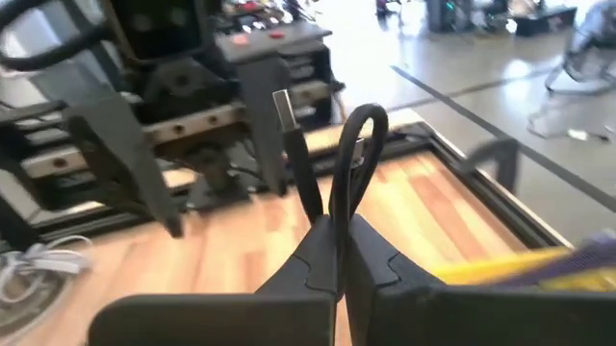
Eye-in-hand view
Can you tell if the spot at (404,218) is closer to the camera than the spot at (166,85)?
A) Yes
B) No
B) No
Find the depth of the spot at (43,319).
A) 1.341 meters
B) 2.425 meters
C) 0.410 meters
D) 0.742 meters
C) 0.410 meters
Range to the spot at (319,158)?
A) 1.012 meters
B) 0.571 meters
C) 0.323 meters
B) 0.571 meters
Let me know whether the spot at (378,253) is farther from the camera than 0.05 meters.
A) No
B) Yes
B) Yes
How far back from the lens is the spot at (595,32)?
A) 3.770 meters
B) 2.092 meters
B) 2.092 meters
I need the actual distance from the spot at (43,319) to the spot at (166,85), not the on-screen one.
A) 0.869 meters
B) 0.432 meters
B) 0.432 meters
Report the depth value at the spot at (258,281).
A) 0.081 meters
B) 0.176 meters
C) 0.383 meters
C) 0.383 meters
